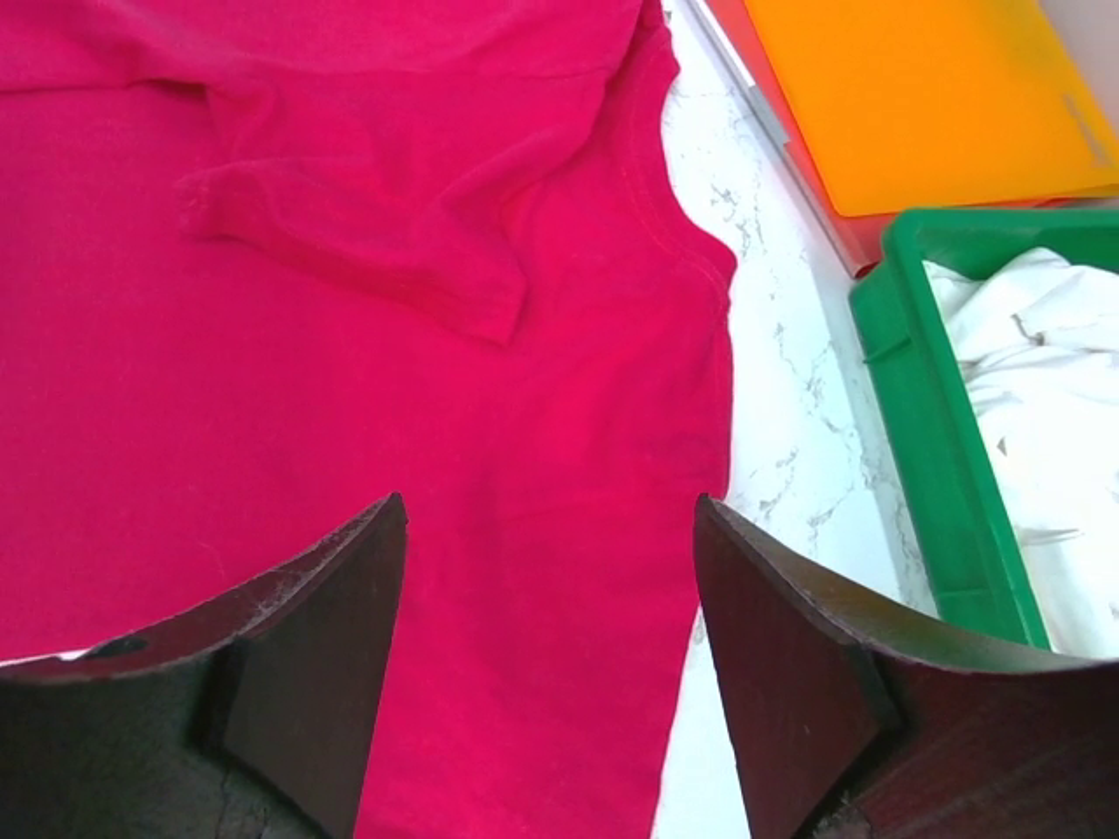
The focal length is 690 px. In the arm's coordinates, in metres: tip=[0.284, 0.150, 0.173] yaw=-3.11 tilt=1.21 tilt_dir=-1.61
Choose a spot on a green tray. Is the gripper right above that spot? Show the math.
Green tray: pixel (966, 533)
Going straight down, the gripper lands at: (484, 590)
Offset right in the image ≈ 0.218 m
Offset up in the image ≈ 0.025 m
Image right, in the arm's axes = (cos(yaw), sin(yaw)) = (cos(-3.11), sin(-3.11)) = (-1.000, -0.032)
Image up, in the arm's axes = (-sin(yaw), cos(yaw)) = (0.032, -1.000)
Move = offset right × image right + offset up × image up = 0.218 × (-1.000, -0.032) + 0.025 × (0.032, -1.000) = (-0.217, -0.032) m
Target = tip + move = (0.284, 0.150) + (-0.217, -0.032) = (0.067, 0.118) m
Distance to move = √((-0.217)² + (-0.032)²) = 0.219 m
Lined up (within 0.02 m)? 0.219 ≥ 0.02, so no
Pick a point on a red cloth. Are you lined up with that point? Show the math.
Red cloth: pixel (340, 254)
Going straight down, the gripper lands at: (484, 590)
Offset right in the image ≈ -0.072 m
Offset up in the image ≈ 0.144 m
Image right, in the arm's axes = (cos(yaw), sin(yaw)) = (cos(-3.11), sin(-3.11)) = (-1.000, -0.032)
Image up, in the arm's axes = (-sin(yaw), cos(yaw)) = (0.032, -1.000)
Move = offset right × image right + offset up × image up = -0.072 × (-1.000, -0.032) + 0.144 × (0.032, -1.000) = (0.077, -0.142) m
Target = tip + move = (0.284, 0.150) + (0.077, -0.142) = (0.361, 0.008) m
Distance to move = √(0.077² + (-0.142)²) = 0.162 m
Lined up (within 0.02 m)? 0.162 ≥ 0.02, so no
